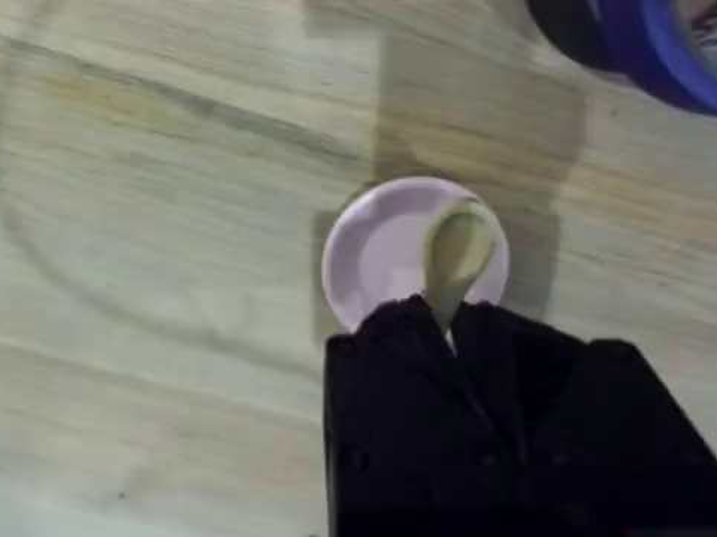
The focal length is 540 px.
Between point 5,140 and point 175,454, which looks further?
point 175,454

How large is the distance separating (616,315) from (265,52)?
19.4 cm

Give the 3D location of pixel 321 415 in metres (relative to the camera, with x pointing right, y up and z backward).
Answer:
(-0.019, -0.074, -0.271)

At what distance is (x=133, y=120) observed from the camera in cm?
21.6

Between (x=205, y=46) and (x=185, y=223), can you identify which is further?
(x=185, y=223)

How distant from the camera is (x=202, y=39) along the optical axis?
0.208 m

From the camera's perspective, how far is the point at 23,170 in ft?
0.719

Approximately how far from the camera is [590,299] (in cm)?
25.7

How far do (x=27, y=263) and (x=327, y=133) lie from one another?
0.478ft

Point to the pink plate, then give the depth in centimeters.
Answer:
[365, 255], 23.5 centimeters

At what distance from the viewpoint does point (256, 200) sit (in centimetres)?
23.1

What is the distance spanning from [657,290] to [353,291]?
0.139 m

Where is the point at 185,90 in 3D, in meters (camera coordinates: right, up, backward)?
(-0.069, 0.071, -0.214)

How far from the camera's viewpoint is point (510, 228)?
0.797 feet

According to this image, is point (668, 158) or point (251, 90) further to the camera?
point (668, 158)

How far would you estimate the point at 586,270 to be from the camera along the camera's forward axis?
25.2cm

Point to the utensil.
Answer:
(459, 255)

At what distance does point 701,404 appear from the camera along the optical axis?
0.281 metres

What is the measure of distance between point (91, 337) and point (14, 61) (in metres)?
0.122
